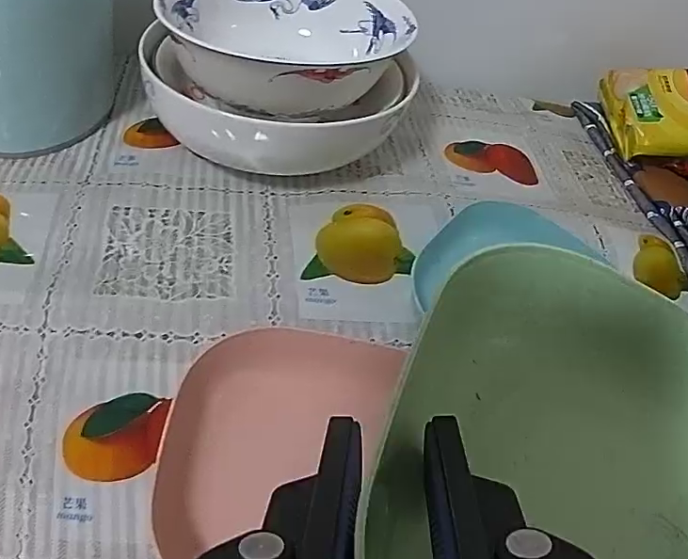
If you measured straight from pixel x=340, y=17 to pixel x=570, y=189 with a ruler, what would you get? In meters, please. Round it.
0.24
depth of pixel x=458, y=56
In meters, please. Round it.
0.53
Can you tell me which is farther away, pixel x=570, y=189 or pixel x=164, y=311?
pixel x=570, y=189
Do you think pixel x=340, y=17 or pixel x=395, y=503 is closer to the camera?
pixel x=395, y=503
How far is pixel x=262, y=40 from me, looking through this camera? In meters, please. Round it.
0.43
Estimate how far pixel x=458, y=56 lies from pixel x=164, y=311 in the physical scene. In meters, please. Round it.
0.39
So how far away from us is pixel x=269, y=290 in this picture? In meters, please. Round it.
0.32
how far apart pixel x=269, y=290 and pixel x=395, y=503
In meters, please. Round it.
0.22
